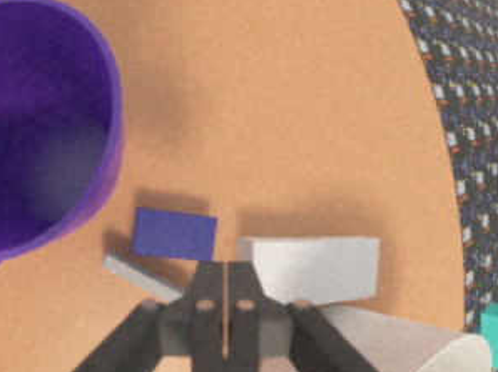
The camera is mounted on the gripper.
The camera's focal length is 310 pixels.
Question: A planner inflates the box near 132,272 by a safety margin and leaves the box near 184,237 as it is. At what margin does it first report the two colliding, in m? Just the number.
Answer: 0.007

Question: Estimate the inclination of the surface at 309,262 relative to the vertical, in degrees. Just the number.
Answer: 90

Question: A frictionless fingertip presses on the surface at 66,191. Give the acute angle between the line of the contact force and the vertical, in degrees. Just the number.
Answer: 0

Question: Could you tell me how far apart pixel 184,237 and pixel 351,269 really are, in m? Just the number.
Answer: 0.127

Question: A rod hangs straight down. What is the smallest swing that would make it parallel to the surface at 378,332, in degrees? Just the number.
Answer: 4

